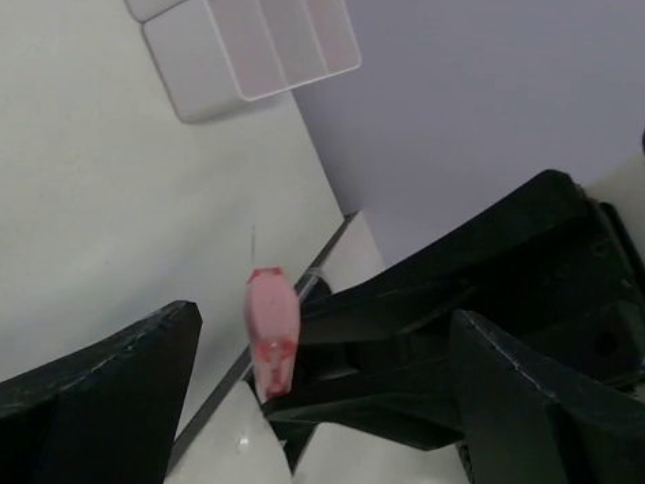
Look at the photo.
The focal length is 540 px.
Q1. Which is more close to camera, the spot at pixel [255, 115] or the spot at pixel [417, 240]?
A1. The spot at pixel [255, 115]

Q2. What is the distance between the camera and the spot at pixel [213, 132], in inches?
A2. 21.0 inches

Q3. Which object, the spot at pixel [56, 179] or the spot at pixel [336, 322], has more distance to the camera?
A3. The spot at pixel [56, 179]

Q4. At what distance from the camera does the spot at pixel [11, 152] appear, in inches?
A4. 13.3 inches

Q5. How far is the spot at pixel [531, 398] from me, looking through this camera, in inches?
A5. 3.3 inches

